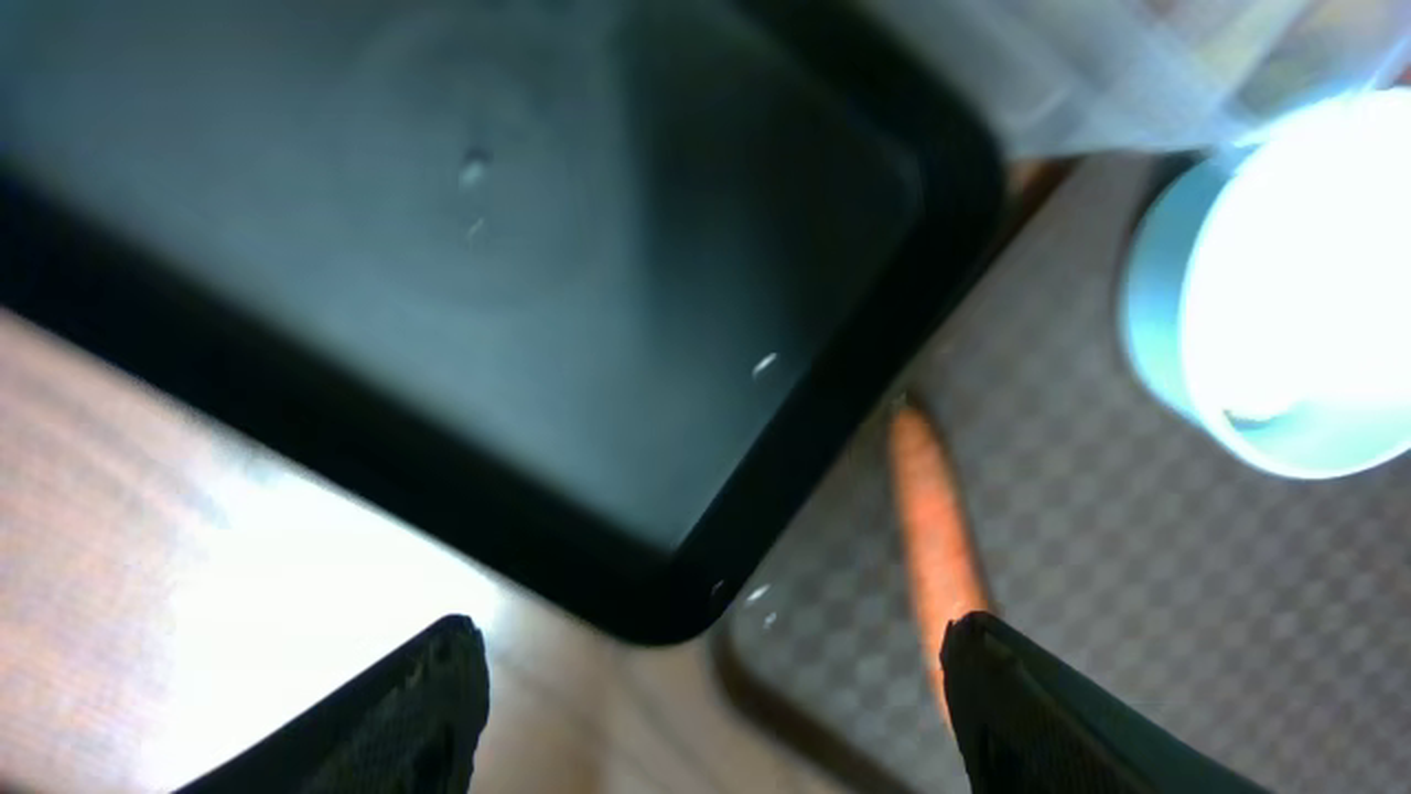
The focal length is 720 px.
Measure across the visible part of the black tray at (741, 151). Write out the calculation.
True span: about 24.1 cm
Edge pixels: (40, 322), (935, 322)
Span in the image = 935 - 40 = 895 px
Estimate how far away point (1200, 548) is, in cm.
29.1
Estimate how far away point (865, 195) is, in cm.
23.6
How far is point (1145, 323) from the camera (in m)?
0.25
